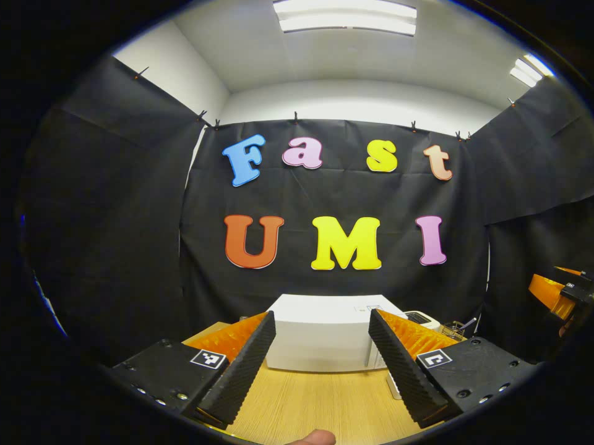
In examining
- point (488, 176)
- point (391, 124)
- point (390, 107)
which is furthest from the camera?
point (390, 107)

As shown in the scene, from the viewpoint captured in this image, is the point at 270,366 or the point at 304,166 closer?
the point at 270,366

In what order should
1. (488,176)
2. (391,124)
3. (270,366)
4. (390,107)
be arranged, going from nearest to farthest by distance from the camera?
(270,366), (488,176), (391,124), (390,107)

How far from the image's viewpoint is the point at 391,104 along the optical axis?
49.28 inches

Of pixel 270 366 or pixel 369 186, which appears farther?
pixel 369 186

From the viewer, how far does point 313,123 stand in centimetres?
110.4

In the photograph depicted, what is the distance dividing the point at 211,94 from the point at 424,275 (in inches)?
94.01

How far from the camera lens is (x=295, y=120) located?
3.690ft

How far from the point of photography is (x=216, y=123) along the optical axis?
1.130m

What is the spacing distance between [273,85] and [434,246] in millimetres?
2243

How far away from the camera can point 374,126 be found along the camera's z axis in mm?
1063

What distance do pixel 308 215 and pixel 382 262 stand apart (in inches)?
17.48

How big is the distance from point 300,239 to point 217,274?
1.500 ft

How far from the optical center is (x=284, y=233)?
0.947 meters

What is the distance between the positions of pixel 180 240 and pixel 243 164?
22.72 inches

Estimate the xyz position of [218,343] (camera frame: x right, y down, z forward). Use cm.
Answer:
(-5.0, 8.0, 9.0)

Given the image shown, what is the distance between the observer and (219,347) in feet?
0.280

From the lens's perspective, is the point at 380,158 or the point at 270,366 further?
the point at 380,158

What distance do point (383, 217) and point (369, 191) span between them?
176 millimetres

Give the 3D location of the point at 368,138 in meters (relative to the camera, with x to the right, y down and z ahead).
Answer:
(0.415, -0.588, 1.043)

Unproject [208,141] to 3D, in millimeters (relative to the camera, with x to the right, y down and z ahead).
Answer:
(-584, -575, 1078)

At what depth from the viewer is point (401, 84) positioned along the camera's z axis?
140.2 centimetres

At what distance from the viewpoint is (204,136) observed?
107.9 centimetres
